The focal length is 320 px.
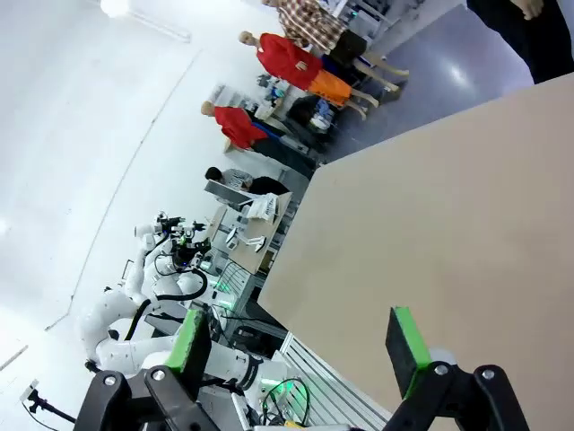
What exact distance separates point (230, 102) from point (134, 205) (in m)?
1.644

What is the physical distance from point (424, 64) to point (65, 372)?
4750 mm

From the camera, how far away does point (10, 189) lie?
2.732 m

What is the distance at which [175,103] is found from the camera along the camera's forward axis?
3.438 metres

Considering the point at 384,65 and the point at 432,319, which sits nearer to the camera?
the point at 432,319

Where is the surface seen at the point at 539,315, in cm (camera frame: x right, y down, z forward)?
(29.8, 11.1, 29.1)

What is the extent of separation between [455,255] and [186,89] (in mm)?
3708

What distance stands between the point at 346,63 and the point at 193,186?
210.7 centimetres

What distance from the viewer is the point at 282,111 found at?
365.0 cm

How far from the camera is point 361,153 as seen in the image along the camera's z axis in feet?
3.227

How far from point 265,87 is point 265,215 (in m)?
2.247

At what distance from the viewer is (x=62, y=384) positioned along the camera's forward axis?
7.791 feet

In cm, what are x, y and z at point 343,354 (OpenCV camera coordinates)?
(11.1, 26.5, 60.6)

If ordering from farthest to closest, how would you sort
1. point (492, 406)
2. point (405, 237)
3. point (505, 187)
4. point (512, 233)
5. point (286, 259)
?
1. point (286, 259)
2. point (405, 237)
3. point (505, 187)
4. point (512, 233)
5. point (492, 406)

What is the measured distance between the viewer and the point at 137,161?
3.311 meters

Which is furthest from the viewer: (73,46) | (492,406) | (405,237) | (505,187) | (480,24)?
(73,46)

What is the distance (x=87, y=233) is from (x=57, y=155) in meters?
0.956

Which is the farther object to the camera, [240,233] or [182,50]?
[182,50]

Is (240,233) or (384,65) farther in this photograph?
(384,65)

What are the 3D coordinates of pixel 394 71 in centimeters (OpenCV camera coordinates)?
(106.7, -150.8, 291.5)

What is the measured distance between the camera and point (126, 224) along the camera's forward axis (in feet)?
10.810

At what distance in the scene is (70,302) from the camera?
3.038 metres

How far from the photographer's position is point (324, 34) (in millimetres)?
2550
